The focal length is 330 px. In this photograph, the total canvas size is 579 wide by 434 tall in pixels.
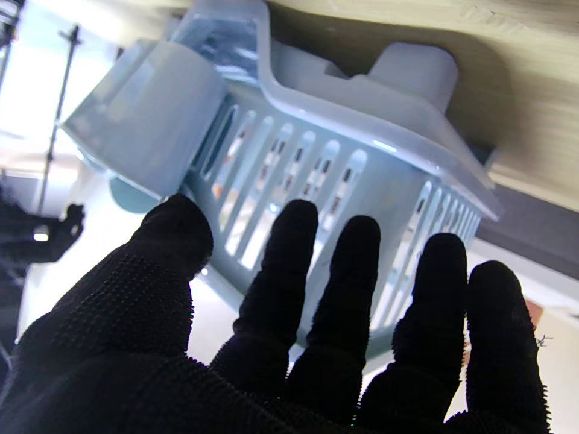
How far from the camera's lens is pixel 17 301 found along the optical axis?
10.546ft

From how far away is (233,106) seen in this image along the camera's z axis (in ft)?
0.875

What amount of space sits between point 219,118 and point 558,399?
1.864 ft

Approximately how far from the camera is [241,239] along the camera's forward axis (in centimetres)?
23.4

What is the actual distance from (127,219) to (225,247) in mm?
927

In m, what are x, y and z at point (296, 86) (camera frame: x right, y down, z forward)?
(0.005, -0.087, 0.223)

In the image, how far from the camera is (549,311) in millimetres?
454

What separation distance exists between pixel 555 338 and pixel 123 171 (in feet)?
1.887

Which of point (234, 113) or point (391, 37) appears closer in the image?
point (391, 37)

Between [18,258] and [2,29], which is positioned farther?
[2,29]

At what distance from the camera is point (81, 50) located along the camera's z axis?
1497 millimetres

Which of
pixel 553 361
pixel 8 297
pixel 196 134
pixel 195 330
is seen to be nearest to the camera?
pixel 196 134

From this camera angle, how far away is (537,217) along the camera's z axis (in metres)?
0.471

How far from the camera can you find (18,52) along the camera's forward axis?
238.8 centimetres

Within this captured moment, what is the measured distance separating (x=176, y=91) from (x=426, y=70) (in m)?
0.170

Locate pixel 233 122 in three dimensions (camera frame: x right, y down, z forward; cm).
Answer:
(-4.4, -7.5, 26.6)

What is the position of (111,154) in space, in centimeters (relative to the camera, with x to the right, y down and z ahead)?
(-11.9, -4.2, 23.2)

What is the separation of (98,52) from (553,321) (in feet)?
5.765

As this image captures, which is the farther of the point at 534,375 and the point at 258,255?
the point at 258,255

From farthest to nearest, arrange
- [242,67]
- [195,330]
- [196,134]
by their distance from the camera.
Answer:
[195,330], [242,67], [196,134]

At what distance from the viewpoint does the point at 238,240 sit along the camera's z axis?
0.237 meters

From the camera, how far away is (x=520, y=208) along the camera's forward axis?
487 millimetres

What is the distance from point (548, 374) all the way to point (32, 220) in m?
0.748
